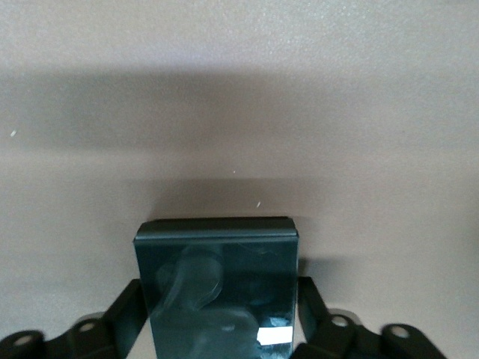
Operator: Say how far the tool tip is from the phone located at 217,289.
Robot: about 3.5 centimeters
